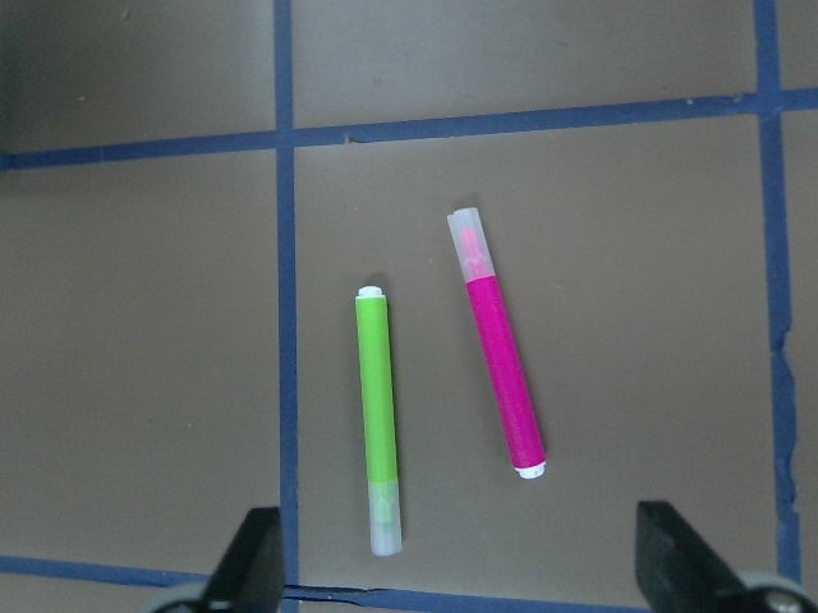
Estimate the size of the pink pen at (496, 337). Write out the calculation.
Actual span ≈ 13.3 cm
Edge pixels: (462, 208), (534, 477)
Span in pixels = √((534 - 462)² + (477 - 208)²) = 278 px
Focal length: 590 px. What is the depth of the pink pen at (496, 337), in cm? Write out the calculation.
Depth = focal length × actual span / span in pixels = 590 × 13.3 / 278 = 28.2 cm
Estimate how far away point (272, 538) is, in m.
0.137
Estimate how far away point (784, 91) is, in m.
0.275
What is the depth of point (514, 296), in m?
0.296
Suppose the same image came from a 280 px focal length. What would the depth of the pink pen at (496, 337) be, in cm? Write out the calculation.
Depth = focal length × actual span / span in pixels = 280 × 13.3 / 278 = 13.4 cm
